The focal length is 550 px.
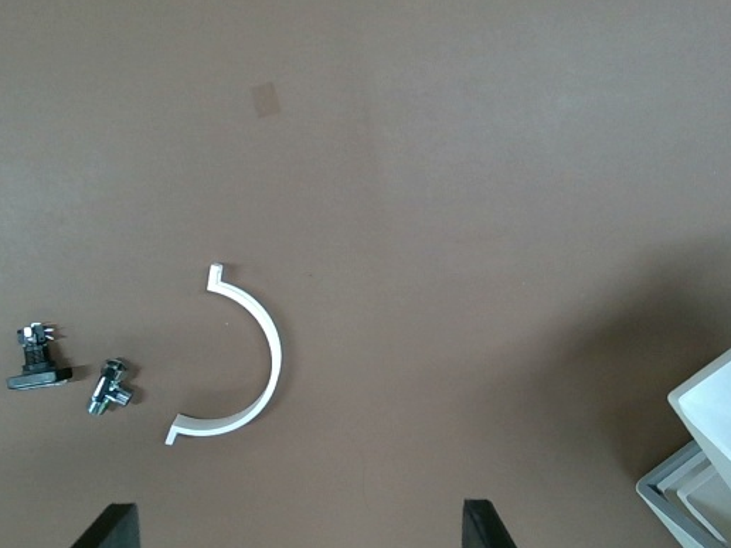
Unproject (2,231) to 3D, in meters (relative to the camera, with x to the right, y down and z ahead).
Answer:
(-0.361, -0.042, 0.528)

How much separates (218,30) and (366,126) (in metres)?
0.164

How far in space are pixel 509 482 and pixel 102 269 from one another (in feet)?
1.590

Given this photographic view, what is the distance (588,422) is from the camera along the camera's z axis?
592 mm

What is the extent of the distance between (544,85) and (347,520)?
493 mm

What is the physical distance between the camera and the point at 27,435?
1.815ft

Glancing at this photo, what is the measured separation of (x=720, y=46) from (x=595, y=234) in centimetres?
20.9

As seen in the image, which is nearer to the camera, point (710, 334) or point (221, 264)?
point (221, 264)

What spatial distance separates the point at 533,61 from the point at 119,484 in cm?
60.6

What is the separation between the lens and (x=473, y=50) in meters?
0.538

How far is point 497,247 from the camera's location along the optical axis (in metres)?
0.563

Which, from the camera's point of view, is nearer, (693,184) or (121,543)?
(121,543)

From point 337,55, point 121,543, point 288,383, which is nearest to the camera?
point 121,543

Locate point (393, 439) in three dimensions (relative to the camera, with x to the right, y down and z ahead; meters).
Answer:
(0.029, 0.178, 0.580)

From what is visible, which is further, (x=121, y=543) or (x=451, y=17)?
(x=451, y=17)

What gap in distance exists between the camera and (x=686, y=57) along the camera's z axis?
0.553 m

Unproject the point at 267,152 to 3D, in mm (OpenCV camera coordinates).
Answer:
(-96, -118, 536)

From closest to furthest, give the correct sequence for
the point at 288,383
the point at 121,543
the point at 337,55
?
the point at 121,543
the point at 337,55
the point at 288,383

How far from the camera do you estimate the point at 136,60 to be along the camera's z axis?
1.700 ft

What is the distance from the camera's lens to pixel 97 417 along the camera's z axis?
1.822 feet

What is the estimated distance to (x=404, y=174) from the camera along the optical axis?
0.548 meters

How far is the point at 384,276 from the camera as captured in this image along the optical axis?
55.9cm

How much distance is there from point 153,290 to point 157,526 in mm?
262
